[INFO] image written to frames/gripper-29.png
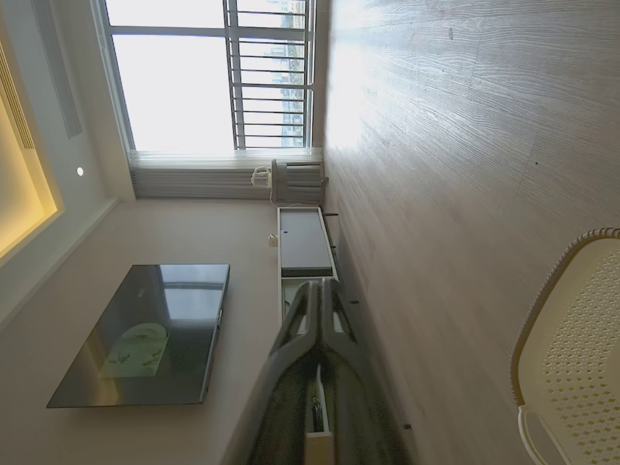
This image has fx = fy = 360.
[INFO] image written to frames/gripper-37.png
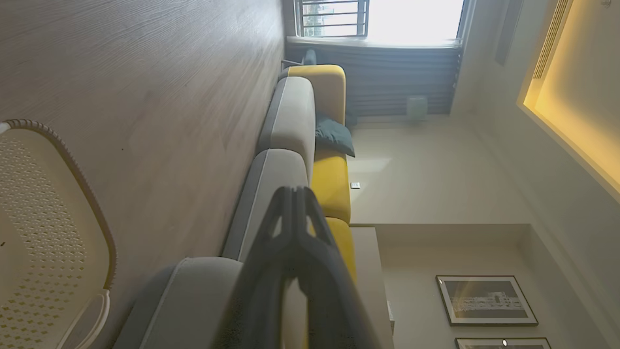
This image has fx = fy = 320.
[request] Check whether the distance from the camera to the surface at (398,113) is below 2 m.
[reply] No.
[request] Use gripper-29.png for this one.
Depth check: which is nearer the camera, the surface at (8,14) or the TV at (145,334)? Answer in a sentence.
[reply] Comparing the surface at (8,14) and the TV at (145,334), the smaller distance from the camera belongs to the TV at (145,334).
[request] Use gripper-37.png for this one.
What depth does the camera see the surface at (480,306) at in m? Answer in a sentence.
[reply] Along the camera's viewing axis, the surface at (480,306) is 2.33 m out.
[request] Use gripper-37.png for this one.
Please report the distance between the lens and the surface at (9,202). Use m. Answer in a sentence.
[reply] The range from the camera to the surface at (9,202) is 0.45 m.
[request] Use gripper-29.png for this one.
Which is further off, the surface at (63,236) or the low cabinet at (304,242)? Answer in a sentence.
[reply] Between the surface at (63,236) and the low cabinet at (304,242), the one lying at greater depth is the surface at (63,236).
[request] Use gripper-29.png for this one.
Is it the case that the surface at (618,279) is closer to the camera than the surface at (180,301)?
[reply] Yes.
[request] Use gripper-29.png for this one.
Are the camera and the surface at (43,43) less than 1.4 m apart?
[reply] No.
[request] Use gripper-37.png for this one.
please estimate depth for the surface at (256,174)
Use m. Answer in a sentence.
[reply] The distance from the camera to the surface at (256,174) comes out to 1.78 m.
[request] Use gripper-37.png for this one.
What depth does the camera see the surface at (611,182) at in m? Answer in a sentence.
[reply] The z-distance from the camera to the surface at (611,182) is 2.27 m.
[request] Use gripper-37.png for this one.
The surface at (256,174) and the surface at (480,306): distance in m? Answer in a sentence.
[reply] A string stretched from the surface at (256,174) to the surface at (480,306) would measure 1.87 m.
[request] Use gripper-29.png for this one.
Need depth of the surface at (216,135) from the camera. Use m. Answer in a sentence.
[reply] The distance from the camera to the surface at (216,135) is 3.79 m.
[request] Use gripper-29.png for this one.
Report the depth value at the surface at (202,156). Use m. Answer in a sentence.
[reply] In camera coordinates, the surface at (202,156) has a depth of 3.81 m.
